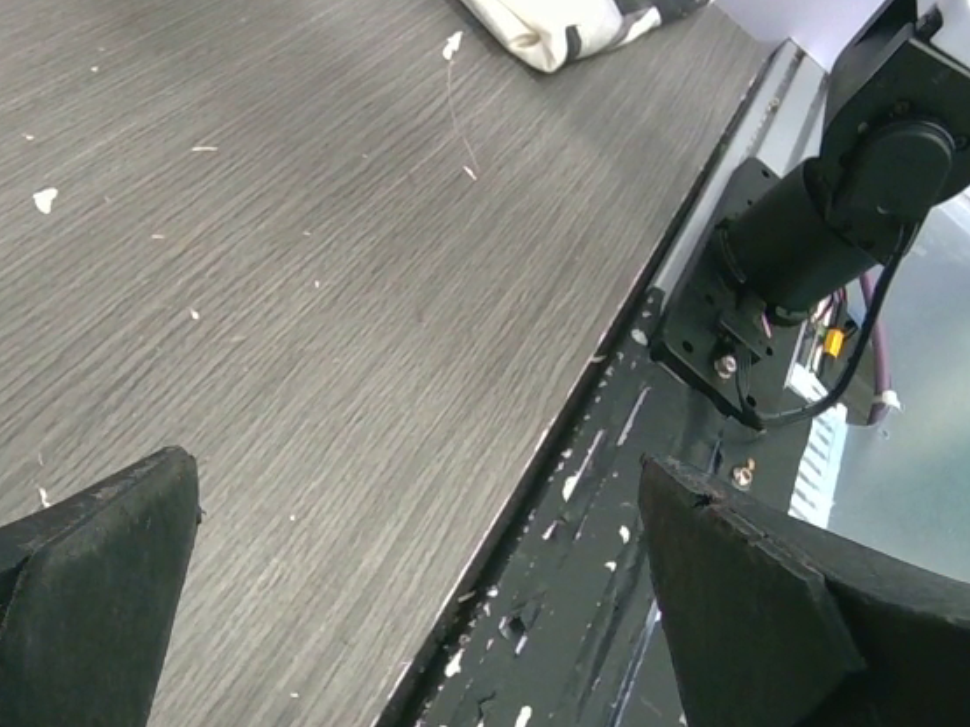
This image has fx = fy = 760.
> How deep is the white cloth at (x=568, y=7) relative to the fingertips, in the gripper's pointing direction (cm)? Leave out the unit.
34.9
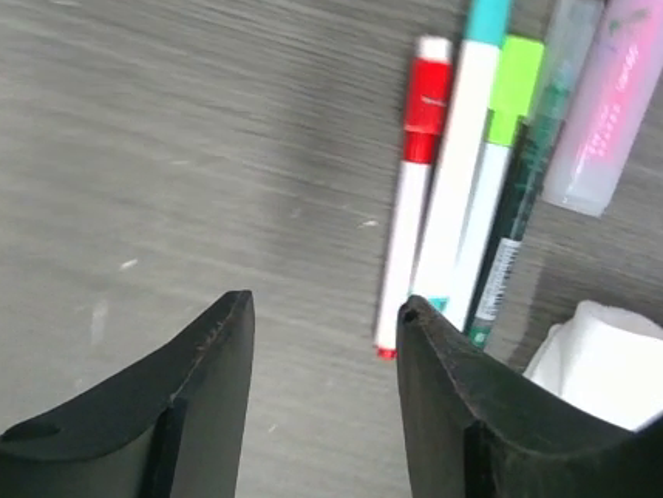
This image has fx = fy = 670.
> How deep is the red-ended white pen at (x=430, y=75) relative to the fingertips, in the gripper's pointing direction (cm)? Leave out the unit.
9.5
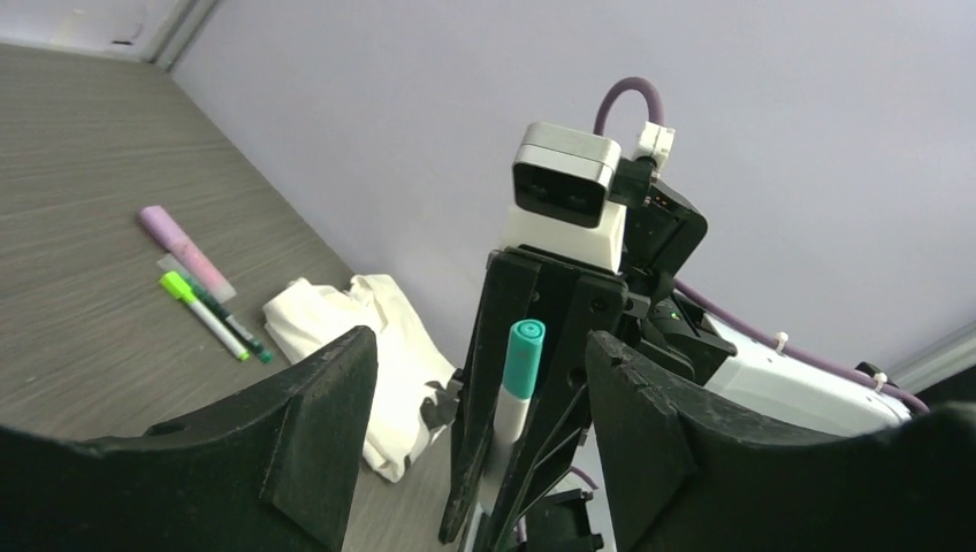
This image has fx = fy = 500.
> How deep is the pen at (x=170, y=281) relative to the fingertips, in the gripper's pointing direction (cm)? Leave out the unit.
20.9
